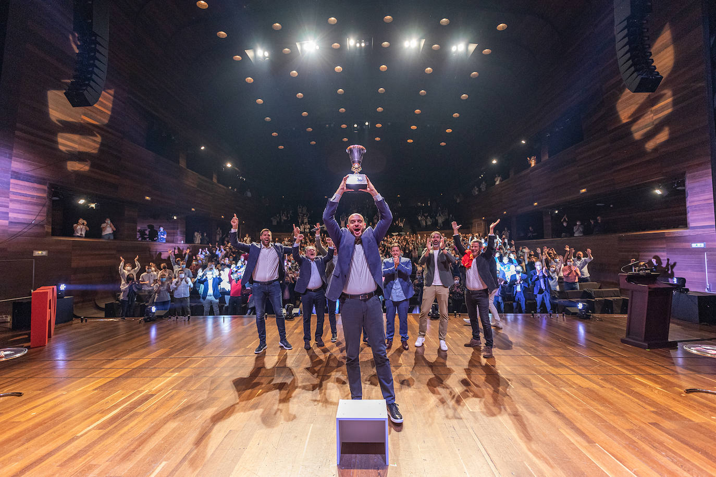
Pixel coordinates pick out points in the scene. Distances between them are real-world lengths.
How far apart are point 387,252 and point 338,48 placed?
596 cm

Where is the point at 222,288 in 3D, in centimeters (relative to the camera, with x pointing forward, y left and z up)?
(691, 315, -117)

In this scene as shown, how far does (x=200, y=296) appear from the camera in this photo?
688cm

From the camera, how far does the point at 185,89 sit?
9.51 m

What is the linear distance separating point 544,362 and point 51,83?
33.0 feet

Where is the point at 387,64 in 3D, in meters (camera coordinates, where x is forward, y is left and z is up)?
(8.33, -0.84, 4.86)

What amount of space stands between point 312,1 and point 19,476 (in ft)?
26.2

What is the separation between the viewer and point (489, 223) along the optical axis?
13430mm

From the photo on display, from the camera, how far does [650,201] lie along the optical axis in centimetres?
720

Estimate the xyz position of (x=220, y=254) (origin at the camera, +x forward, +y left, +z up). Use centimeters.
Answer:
(980, 453, -54)

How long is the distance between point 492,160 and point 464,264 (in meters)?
10.2

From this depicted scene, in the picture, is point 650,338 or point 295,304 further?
point 295,304

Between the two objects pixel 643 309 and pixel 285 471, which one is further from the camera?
pixel 643 309

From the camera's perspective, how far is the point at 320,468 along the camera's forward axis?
1.73 meters

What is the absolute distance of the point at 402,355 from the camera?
150 inches

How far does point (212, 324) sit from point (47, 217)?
4.23 metres

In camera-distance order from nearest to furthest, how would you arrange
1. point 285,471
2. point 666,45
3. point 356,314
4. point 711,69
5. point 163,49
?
point 285,471 < point 356,314 < point 711,69 < point 666,45 < point 163,49

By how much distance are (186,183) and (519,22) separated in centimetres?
1082

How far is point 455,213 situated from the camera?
1661 cm

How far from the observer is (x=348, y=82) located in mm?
8977

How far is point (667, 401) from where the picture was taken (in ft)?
8.16

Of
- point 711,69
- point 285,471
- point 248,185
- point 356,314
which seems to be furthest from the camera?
point 248,185

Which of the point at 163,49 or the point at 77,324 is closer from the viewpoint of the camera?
the point at 77,324
